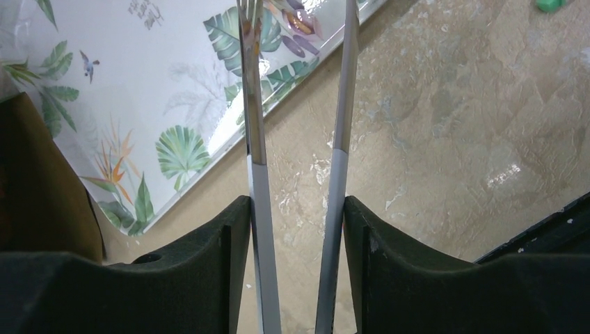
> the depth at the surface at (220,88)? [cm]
25.5 centimeters
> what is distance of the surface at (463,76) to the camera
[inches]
7.3 inches
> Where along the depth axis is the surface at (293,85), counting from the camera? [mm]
216 millimeters
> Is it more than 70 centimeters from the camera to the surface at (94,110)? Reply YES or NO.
NO
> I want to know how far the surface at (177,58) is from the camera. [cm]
26.5 centimeters
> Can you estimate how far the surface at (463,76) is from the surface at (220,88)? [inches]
7.2 inches
